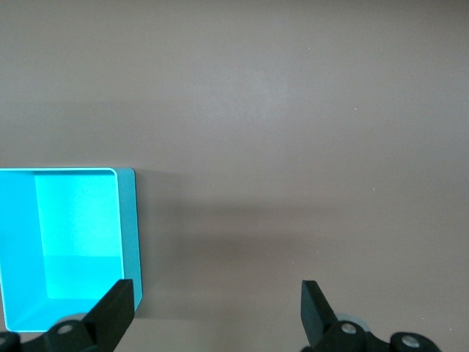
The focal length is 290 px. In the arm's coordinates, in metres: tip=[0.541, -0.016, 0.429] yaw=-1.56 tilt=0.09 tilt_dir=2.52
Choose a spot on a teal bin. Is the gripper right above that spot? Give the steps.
Teal bin: pixel (128, 235)
Going straight down, the gripper lands at: (242, 176)
Offset right in the image ≈ -0.225 m
Offset up in the image ≈ -0.108 m
Image right, in the arm's axes = (cos(yaw), sin(yaw)) = (cos(-1.56), sin(-1.56)) = (0.011, -1.000)
Image up, in the arm's axes = (-sin(yaw), cos(yaw)) = (1.000, 0.011)
Move = offset right × image right + offset up × image up = -0.225 × (0.011, -1.000) + (-0.108) × (1.000, 0.011) = (-0.110, 0.224) m
Goal = tip + move = (0.541, -0.016) + (-0.110, 0.224) = (0.431, 0.208) m
Length of the move = √((-0.110)² + 0.224²) = 0.250 m
Lined up (within 0.02 m)? 0.250 ≥ 0.02, so no
